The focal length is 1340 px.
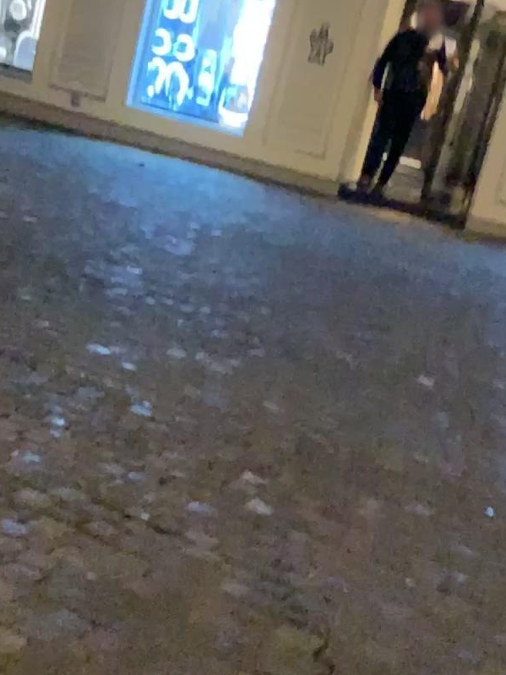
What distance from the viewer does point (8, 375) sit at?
447cm

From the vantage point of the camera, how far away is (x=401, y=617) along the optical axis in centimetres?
339

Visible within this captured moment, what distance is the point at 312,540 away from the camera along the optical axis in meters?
3.72

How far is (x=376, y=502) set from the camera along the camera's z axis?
13.7ft

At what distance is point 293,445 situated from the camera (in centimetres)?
450

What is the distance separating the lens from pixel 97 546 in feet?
10.7
